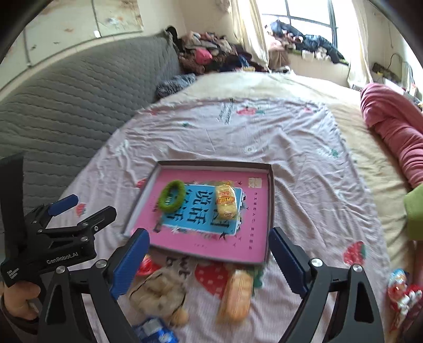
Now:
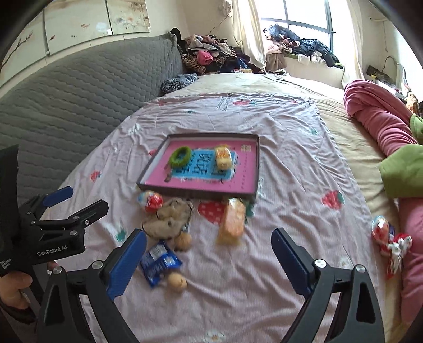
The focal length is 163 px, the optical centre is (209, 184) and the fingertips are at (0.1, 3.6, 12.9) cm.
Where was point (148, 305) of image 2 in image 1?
out of view
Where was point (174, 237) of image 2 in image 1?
[167, 316]
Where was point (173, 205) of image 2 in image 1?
[163, 277]
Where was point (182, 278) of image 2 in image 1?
out of view
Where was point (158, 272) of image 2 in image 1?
out of view
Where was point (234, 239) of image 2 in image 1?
[237, 321]
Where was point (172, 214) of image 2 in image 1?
[163, 287]
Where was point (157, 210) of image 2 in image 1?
[146, 279]
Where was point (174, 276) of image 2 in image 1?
out of view
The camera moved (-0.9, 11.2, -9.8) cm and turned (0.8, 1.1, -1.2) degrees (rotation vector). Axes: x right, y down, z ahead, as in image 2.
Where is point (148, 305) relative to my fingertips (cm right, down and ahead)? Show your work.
Match in image 1: out of view, so can't triangulate
Depth by eye ≈ 20.8 cm
Right of the camera ≈ -10.5 cm
Down from the camera ≈ 21.0 cm
Offset = (right, down, depth) - fingertips = (-10.5, 21.0, 20.8) - (0.1, 3.6, 12.9) = (-10.6, 17.4, 7.9) cm
Between the fingers? no
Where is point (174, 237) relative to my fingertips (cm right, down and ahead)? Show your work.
Match in image 1: (167, 316)
Lens distortion: too large to triangulate
Depth by eye ≈ 28.4 cm
Right of the camera ≈ -6.5 cm
Down from the camera ≈ 9.7 cm
Offset = (right, down, depth) - fingertips = (-6.5, 9.7, 28.4) - (0.1, 3.6, 12.9) = (-6.6, 6.1, 15.5) cm
Between the fingers? no
